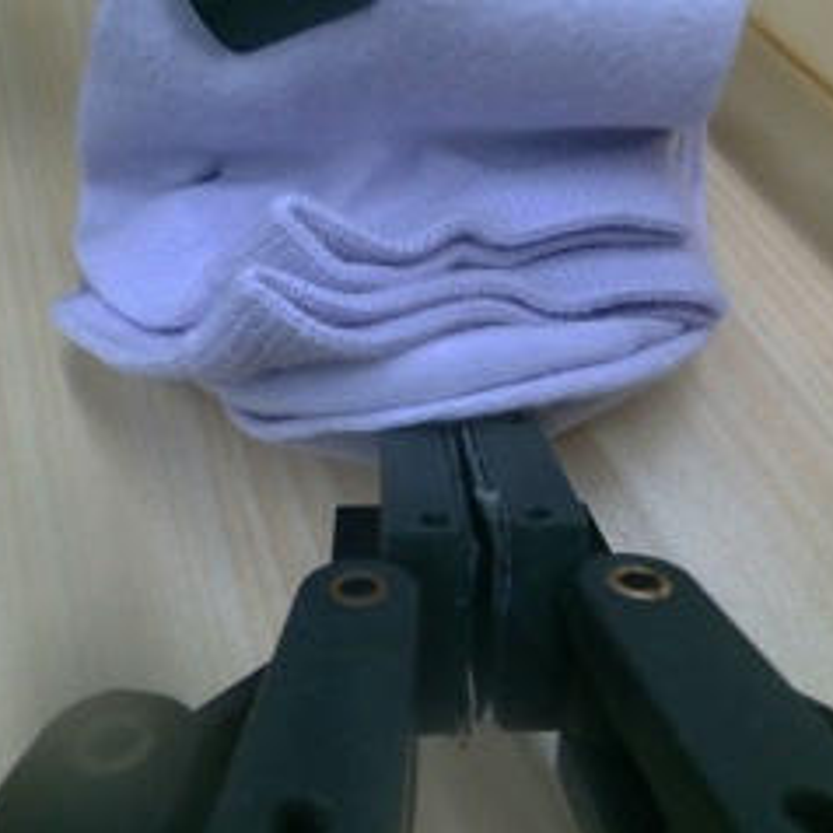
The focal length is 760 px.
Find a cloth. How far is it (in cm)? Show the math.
Position in the image: (393, 222)
Edge pixels: (78, 224), (701, 224)
Span in the image = 701 − 78 = 623 px
True span ≈ 8.7 cm
Depth = focal length × true span ÷ span in the image = 760 × 8.7 ÷ 623 = 10.6 cm
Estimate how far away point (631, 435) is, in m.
0.118
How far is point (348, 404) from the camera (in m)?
0.091
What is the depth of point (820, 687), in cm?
9.8
